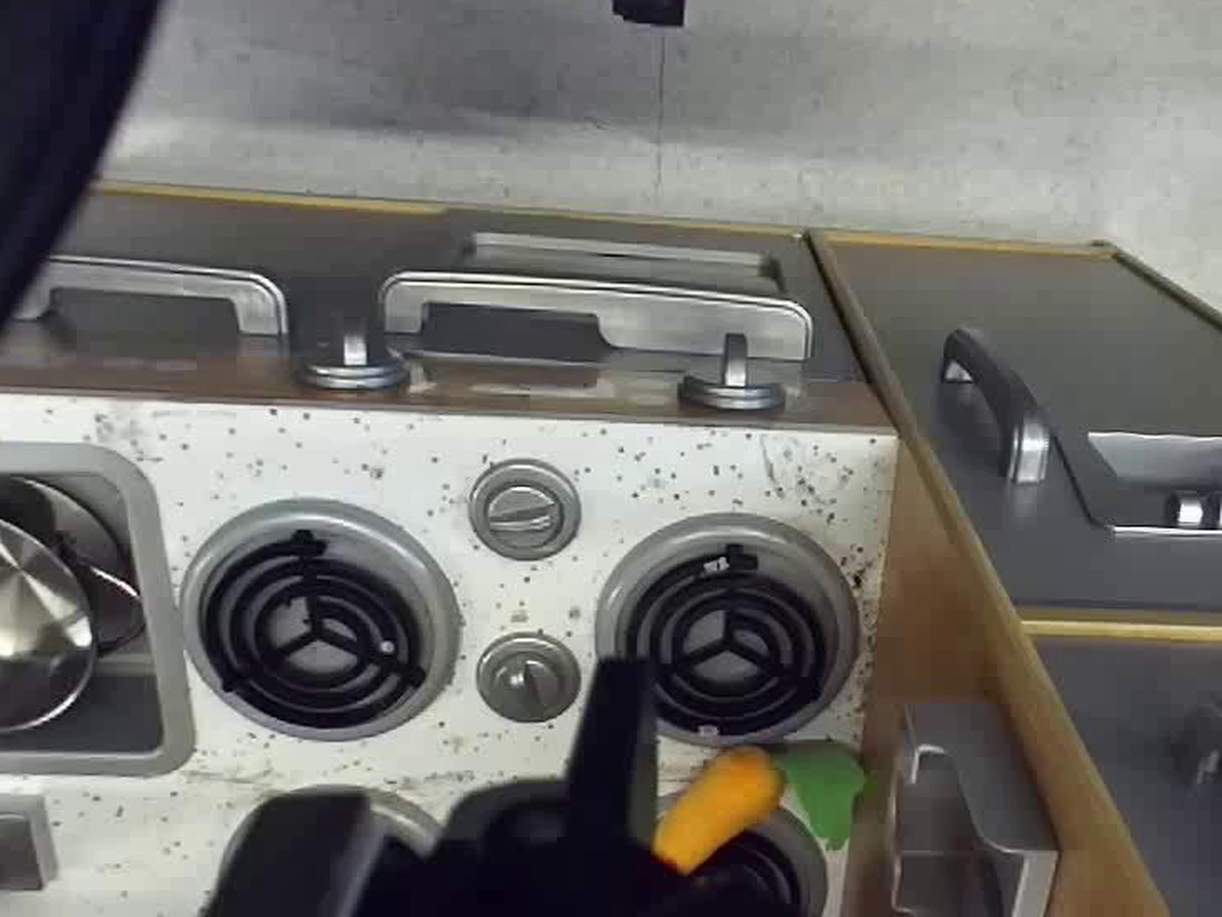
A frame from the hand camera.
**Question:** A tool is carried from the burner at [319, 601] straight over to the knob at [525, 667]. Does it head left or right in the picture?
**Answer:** Right.

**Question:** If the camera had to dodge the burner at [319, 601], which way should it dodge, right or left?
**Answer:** Right.

